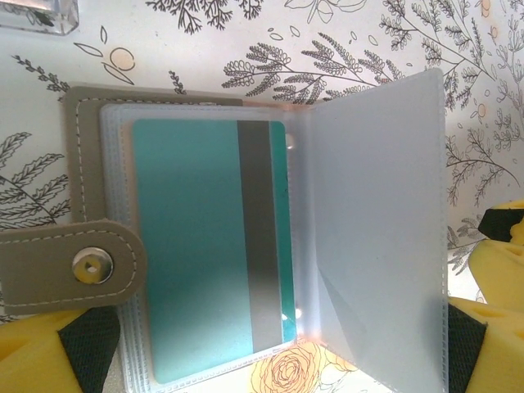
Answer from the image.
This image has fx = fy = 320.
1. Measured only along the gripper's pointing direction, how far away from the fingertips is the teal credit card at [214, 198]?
I'd say 3.0 cm.
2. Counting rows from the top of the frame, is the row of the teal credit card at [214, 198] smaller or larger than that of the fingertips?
The row number is smaller for the teal credit card at [214, 198].
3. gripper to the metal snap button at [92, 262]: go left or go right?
That's left.
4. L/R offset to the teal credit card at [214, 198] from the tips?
It comes to 1.9 cm left.
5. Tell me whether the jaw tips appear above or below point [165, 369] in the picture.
The jaw tips appear above point [165, 369] in the picture.
